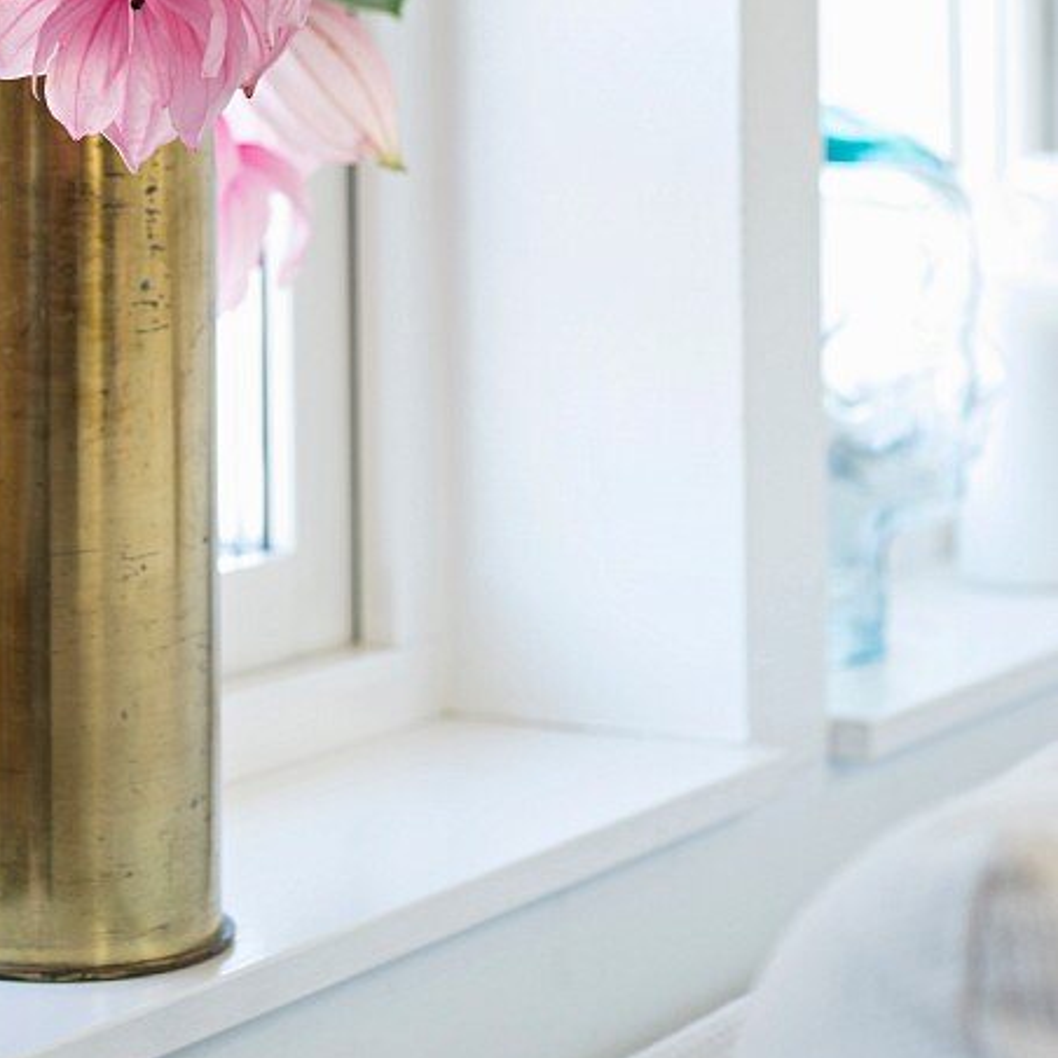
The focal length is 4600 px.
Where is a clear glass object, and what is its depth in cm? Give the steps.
Position in the image: (895, 359)
Opposite edges: (878, 656), (900, 136)
Apparent size = sqrt((900 - 878)^2 + (656 - 136)^2) = 520 px
Actual size ≈ 25.3 cm
Depth = focal length * actual size / apparent size = 4600 * 25.3 / 520 = 223.8 cm
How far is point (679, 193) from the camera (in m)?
2.017
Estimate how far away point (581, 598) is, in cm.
205.7
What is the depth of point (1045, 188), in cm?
248.4
